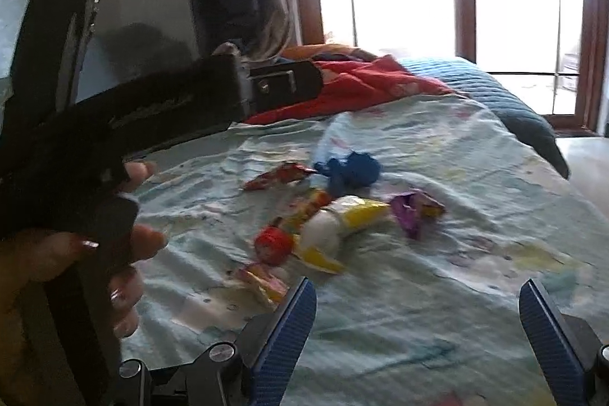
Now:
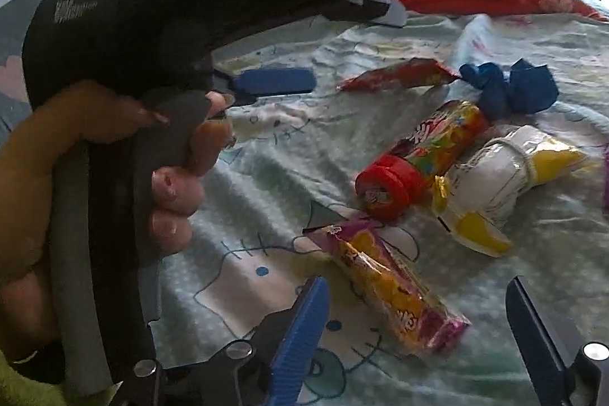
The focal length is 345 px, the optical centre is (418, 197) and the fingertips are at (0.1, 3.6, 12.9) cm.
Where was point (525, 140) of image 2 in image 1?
[340, 205]
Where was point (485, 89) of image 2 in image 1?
[331, 176]
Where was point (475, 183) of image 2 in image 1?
[309, 233]
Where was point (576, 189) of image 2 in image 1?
[387, 228]
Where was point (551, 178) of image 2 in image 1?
[367, 224]
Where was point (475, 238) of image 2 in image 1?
[318, 264]
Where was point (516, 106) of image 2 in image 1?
[353, 184]
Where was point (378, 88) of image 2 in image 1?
[266, 186]
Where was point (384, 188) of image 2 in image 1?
[267, 245]
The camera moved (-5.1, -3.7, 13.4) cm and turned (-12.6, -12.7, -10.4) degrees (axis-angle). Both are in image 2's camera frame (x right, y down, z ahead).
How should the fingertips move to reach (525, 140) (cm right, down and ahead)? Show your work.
Match in image 1: (340, 205)
Lens distortion: small
Without the rotation = (340, 205) rotated by (12.6, 12.7, 10.4) degrees = (424, 122)
Shift in x = 424 - 525 = -101 px
Pixels from centre = 424 - 418 = 6 px
Depth = (focal length * move right - pixels from centre * move ahead) / shift = (345 * (-5.1) - 6 * 13.4) / (-101) = (-1759.5 - 80.4) / (-101) = -1839.9 / (-101) = 18.2 cm
Right of the camera: about 5.9 cm
Down from the camera: about -3.1 cm
From the fingertips = (right, down, depth) - fingertips = (5.9, -3.1, 18.2) - (0.1, 3.6, 12.9) = (5.8, -6.7, 5.3) cm
Would closing now pinch that exact spot? no
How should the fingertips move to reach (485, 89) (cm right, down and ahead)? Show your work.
Match in image 1: (331, 176)
Lens distortion: too large to triangulate
Estimated depth: about 24.4 cm
Right of the camera: about 5.0 cm
Down from the camera: about -8.0 cm
From the fingertips = (right, down, depth) - fingertips = (5.0, -8.0, 24.4) - (0.1, 3.6, 12.9) = (4.9, -11.6, 11.5) cm
Would closing now pinch that exact spot? no
